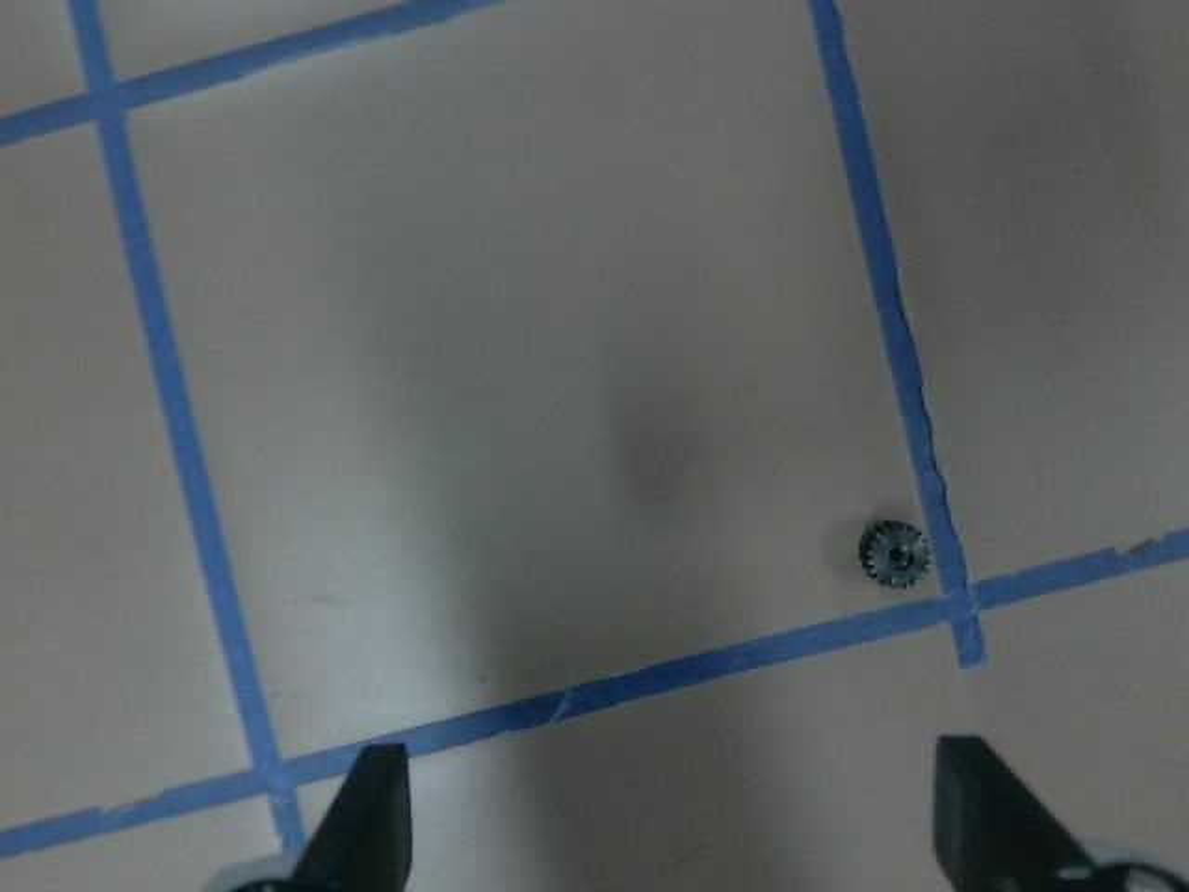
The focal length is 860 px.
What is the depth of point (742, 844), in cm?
29.7
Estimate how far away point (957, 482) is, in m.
0.291
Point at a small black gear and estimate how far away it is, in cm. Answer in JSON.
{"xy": [894, 549], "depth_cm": 28.9}
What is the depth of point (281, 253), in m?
0.296
